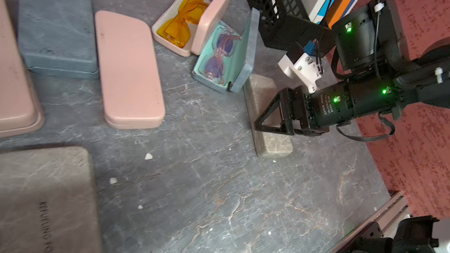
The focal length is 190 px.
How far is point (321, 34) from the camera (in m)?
0.530
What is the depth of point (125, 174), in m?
0.244
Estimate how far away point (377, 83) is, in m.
0.245
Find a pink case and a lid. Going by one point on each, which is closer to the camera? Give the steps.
Pink case: at (127, 63), depth ≈ 26.1 cm
Lid: at (213, 14), depth ≈ 30.3 cm
Comparison: 26.1 < 30.3
Closer to the camera: pink case
